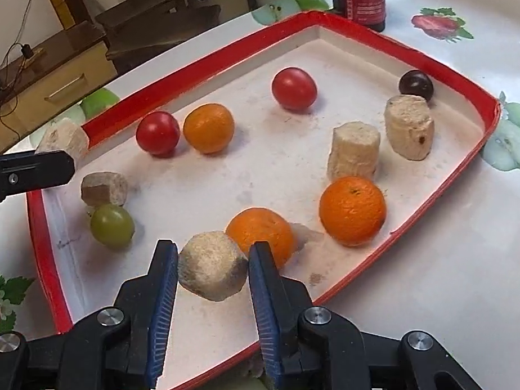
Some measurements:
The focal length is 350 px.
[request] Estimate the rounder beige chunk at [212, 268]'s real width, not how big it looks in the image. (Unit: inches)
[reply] 1.0 inches
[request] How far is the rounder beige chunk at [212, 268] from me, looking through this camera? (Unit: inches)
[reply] 4.6 inches
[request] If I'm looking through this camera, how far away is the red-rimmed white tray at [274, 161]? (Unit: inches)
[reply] 8.9 inches
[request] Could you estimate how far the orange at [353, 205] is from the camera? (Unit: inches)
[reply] 6.2 inches
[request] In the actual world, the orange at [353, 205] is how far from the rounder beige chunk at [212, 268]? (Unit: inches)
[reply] 3.2 inches
